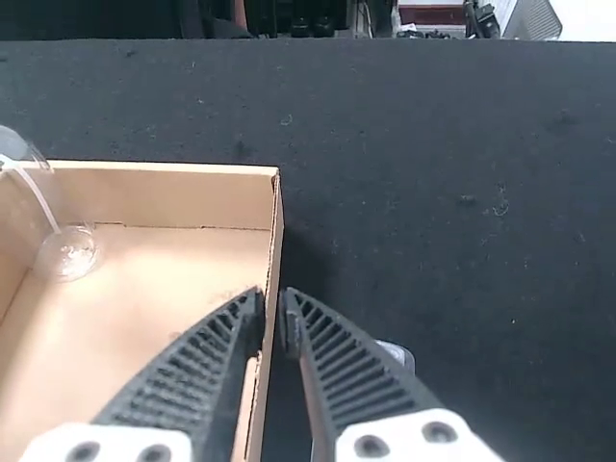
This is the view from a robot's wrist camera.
Operator: Which of the point at x=225, y=292 and the point at x=373, y=92 is at the front, depth-wise?
Robot: the point at x=225, y=292
Operator: distance from the point at x=129, y=240 to the point at x=225, y=292?
Robot: about 7.5 centimeters
Operator: Distance, the point at x=373, y=92 to the point at x=226, y=89?
Robot: about 11.6 centimeters
Operator: Could you estimate how far the point at x=143, y=320 is from the camera?
Robot: about 24.5 centimeters
